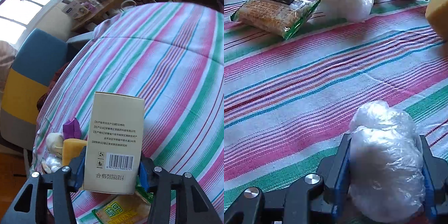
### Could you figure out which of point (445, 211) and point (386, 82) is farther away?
Point (386, 82).

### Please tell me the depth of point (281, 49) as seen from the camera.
7.4 in.

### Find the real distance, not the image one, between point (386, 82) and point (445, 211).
4.6 in.

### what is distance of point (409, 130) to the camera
3.9 in.

